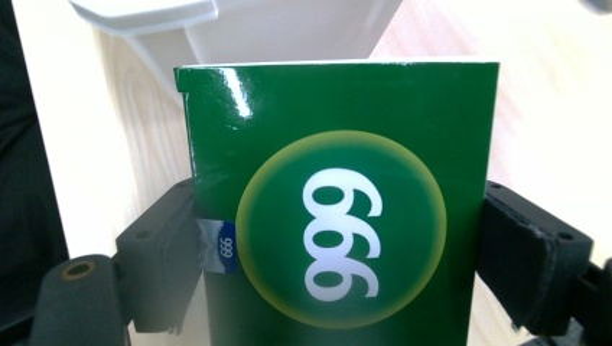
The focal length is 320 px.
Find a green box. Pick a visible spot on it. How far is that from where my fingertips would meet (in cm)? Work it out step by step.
Where the fingertips would meet: at (330, 191), depth ≈ 11.2 cm
Green box: at (341, 146), depth ≈ 7.5 cm
Forward = object depth - fingertip depth = 7.5 - 11.2 = -3.7 cm
Right of the fingertips ≈ 0.0 cm
Down from the fingertips ≈ -1.3 cm
Straight-line distance = √(forward² + right² + down²) = √((-3.7)² + 0.0² + (-1.3)²) = 3.9 cm
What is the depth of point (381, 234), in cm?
7.9
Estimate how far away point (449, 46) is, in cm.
27.2
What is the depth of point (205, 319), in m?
0.207
